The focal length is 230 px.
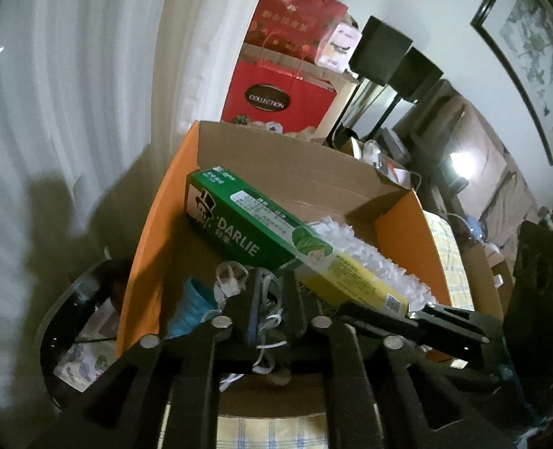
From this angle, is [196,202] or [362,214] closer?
[196,202]

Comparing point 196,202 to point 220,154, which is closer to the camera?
point 196,202

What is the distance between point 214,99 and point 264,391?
459 millimetres

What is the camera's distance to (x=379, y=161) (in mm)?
756

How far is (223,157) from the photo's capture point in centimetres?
26.2

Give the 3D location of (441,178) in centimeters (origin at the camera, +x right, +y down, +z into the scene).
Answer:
(63.5, -17.2, 72.2)

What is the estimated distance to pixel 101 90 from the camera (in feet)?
0.544

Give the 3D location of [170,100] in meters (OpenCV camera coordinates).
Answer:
(-0.127, -0.149, 0.232)

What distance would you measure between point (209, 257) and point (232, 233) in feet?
0.166

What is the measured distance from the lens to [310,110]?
562 mm

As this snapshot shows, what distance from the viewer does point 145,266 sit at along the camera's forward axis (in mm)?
135

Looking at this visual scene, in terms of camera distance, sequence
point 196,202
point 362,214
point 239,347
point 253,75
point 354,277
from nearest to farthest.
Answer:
point 239,347
point 354,277
point 196,202
point 362,214
point 253,75

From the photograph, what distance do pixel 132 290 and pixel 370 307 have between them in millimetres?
142

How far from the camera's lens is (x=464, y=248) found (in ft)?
1.884

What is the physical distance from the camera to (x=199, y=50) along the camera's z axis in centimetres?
18.7

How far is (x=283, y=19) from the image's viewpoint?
16.21 inches

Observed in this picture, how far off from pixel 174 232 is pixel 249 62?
45.7cm

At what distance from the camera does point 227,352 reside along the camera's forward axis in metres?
0.070

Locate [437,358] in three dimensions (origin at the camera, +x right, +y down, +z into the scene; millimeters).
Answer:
(179, 150, 181)

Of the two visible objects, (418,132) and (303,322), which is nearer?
(303,322)

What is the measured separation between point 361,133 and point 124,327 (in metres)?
1.276

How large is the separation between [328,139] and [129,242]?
88.5cm

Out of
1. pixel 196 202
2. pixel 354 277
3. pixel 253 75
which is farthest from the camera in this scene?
pixel 253 75
